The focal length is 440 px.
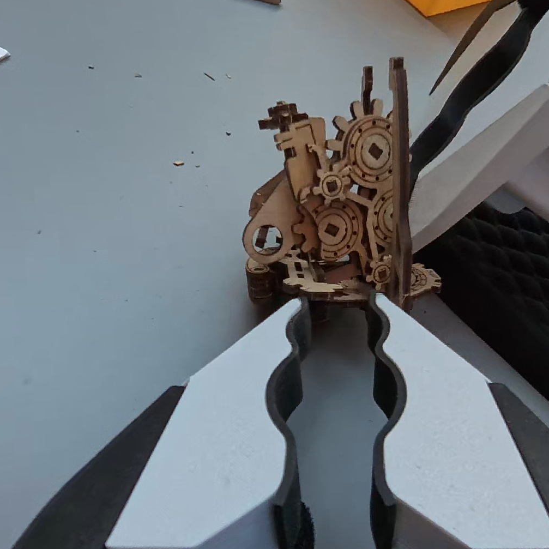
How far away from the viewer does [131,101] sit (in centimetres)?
23.4

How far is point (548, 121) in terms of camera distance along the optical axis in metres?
0.121

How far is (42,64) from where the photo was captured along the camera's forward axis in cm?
23.3

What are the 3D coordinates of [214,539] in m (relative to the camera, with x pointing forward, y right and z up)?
(0.062, -0.009, -0.040)

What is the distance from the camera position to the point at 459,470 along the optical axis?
0.067 m

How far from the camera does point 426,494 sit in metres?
0.064

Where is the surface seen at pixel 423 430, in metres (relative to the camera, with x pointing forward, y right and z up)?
(0.076, 0.028, -0.030)

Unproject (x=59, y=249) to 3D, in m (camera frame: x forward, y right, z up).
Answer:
(0.179, -0.076, 0.007)

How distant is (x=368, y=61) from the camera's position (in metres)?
0.314

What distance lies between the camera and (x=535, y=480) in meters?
0.063

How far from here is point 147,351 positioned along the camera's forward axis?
0.532 ft

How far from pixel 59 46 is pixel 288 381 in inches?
8.53

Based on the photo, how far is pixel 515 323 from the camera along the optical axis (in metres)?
0.188
